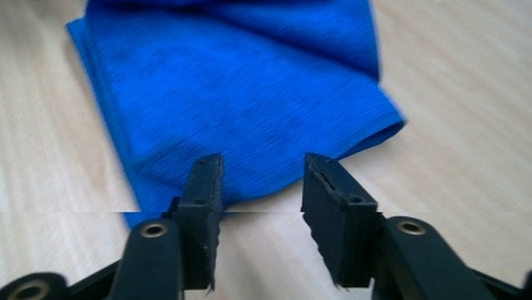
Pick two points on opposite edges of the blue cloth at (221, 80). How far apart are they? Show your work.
True size ≈ 15.2 cm
Opposite edges: (104, 115), (374, 36)
Apparent size = √((374 − 104)² + (115 − 36)²) = 281 px
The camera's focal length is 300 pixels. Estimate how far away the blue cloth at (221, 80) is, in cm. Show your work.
Depth = focal length × true size / apparent size = 300 × 15.2 / 281 = 16.2 cm
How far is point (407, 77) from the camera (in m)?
0.203
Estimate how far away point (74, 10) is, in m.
0.214
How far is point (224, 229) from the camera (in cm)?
13.9
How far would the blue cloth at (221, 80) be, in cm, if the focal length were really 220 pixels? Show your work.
Depth = focal length × true size / apparent size = 220 × 15.2 / 281 = 11.9 cm
